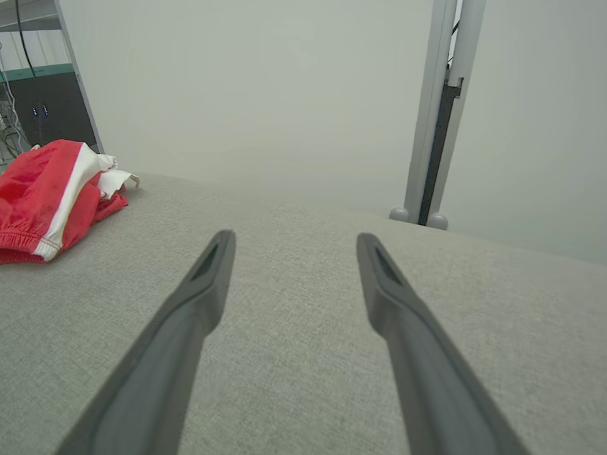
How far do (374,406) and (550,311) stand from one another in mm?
170

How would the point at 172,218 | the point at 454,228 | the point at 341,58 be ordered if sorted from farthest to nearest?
the point at 454,228 → the point at 341,58 → the point at 172,218

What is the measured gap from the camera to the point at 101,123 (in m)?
0.962

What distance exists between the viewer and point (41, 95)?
1.625 meters

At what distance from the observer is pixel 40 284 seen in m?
0.274

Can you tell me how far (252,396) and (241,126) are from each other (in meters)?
0.670

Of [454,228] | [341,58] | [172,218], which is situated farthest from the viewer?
[454,228]

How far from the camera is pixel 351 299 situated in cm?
25.0

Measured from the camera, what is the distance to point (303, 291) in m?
0.258

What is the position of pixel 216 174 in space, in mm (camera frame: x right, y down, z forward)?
(-240, -147, 851)

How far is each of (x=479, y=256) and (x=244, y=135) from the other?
0.599m

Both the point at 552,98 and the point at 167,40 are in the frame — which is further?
the point at 167,40

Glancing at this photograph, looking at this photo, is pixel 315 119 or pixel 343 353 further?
pixel 315 119

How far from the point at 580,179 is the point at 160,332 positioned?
26.09 inches

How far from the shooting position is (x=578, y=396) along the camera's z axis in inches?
6.97

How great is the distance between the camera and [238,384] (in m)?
0.188

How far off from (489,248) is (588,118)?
0.332 m

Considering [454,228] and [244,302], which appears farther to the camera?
[454,228]

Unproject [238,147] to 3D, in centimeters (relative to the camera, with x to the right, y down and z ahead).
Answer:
(-16.5, -20.2, 77.6)

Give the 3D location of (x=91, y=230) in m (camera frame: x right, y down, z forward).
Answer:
(-0.250, 0.003, 0.358)

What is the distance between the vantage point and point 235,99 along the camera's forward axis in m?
0.717

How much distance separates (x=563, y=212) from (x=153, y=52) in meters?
0.957

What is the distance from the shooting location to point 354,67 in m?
0.576
